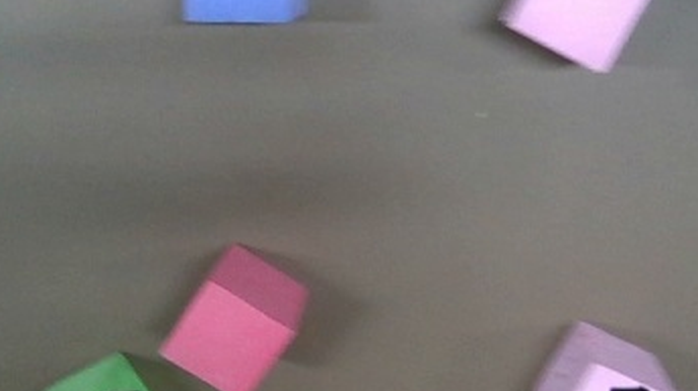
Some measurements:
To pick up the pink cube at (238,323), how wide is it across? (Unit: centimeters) 6.2 cm
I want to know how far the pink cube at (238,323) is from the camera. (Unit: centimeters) 47.0 cm
